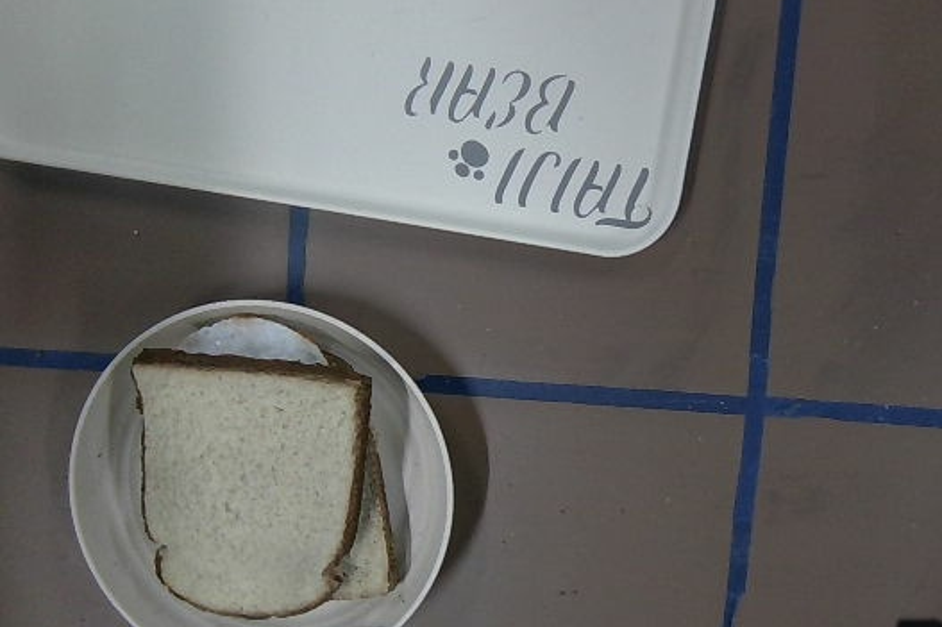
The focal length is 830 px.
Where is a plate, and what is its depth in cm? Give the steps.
Location: (106, 540)
Endpoints: (94, 576), (424, 397)
Span in pixels = √((424 - 94)² + (576 - 397)²) = 375 px
Real span ≈ 19.9 cm
Distance = focal length × real span / span in pixels = 830 × 19.9 / 375 = 44.0 cm
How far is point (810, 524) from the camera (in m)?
0.44
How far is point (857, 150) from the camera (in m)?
0.42
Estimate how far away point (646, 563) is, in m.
0.45
